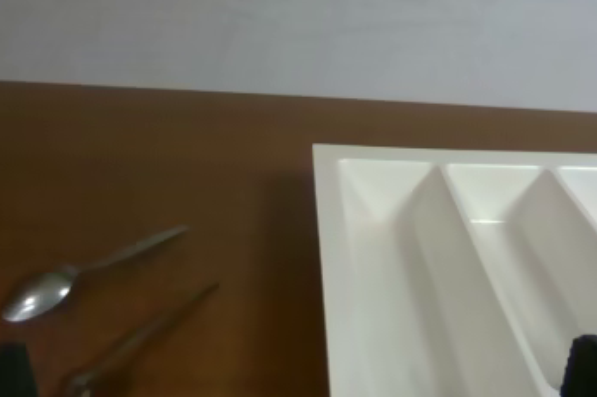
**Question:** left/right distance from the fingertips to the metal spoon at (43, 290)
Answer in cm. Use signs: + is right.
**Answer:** -15.2

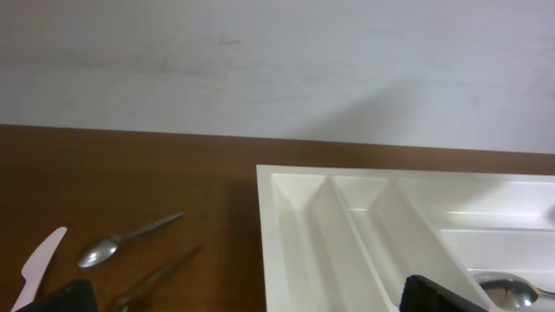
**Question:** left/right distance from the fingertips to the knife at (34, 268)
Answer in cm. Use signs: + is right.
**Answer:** -21.3

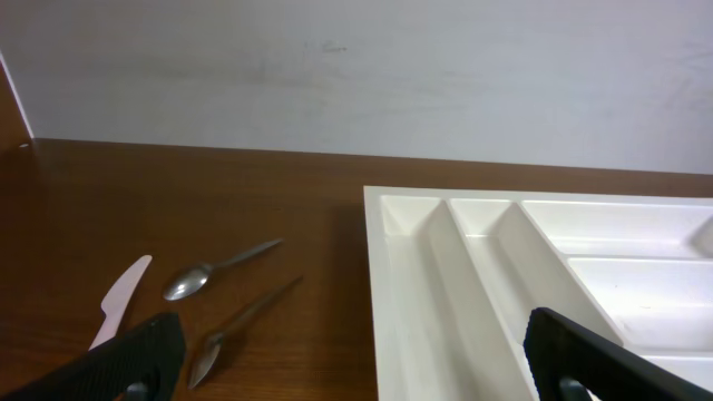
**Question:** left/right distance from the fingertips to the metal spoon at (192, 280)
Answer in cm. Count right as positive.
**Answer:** -15.0

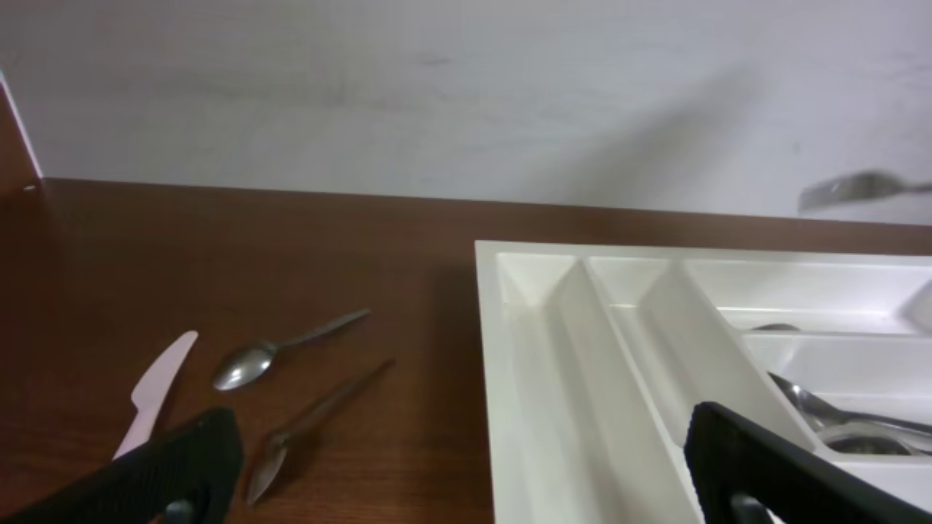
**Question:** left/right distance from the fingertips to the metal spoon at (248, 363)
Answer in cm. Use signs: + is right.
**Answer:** -15.2

